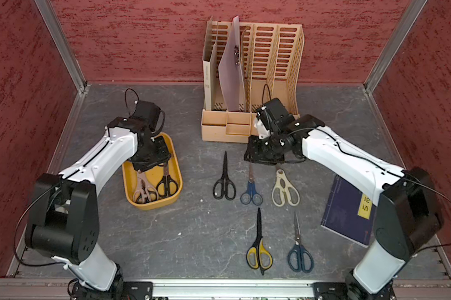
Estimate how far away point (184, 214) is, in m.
0.898
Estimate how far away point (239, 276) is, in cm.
78.9
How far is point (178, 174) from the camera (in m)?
0.910
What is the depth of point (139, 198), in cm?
91.5
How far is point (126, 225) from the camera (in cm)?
87.5
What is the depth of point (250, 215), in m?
0.897
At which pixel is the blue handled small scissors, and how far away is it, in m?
(251, 194), 0.933 m
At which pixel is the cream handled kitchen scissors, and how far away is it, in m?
(284, 190), 0.933 m
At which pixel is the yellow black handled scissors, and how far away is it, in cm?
(258, 257), 81.4 cm
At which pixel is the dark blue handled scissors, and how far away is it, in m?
(299, 258), 0.814 m
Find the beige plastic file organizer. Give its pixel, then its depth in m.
(231, 94), 1.070 m
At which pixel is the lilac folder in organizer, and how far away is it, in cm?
(234, 94), 109.9 cm
